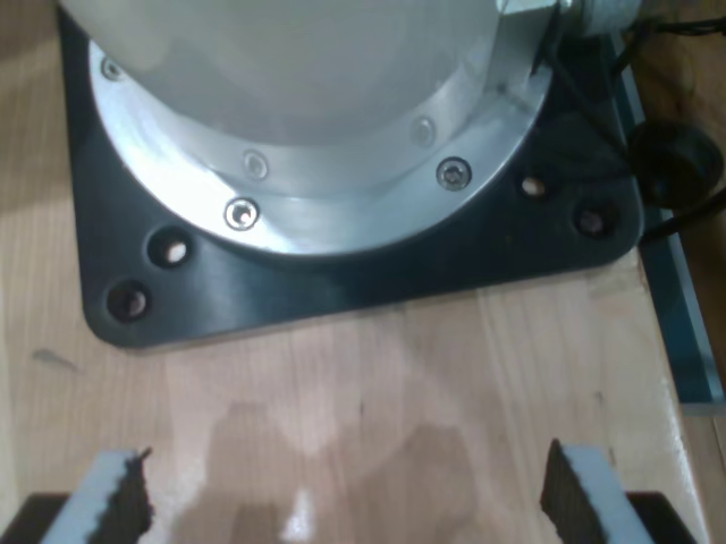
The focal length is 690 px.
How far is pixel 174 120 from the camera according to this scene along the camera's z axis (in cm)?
16.5

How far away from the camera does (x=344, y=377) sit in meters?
0.178

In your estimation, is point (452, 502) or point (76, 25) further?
point (76, 25)

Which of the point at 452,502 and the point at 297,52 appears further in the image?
the point at 452,502

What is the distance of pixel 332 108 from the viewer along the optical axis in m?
0.131

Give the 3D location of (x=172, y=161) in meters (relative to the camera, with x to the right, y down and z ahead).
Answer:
(-0.048, -0.029, 0.176)

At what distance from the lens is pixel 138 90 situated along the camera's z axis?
0.179 metres

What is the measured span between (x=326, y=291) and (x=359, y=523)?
58 mm

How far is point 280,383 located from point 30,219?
0.277 feet

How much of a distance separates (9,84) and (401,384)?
142 millimetres

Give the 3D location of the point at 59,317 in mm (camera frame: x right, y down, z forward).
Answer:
(-82, 11, 187)

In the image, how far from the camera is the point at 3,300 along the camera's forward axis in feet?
0.622

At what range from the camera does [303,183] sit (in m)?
0.166

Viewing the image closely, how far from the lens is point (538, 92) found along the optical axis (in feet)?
0.566

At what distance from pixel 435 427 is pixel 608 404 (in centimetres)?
4.3

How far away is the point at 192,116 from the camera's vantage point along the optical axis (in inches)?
5.49

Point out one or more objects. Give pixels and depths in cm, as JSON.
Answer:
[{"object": "dark square base plate", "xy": [374, 266], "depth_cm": 17.9}]
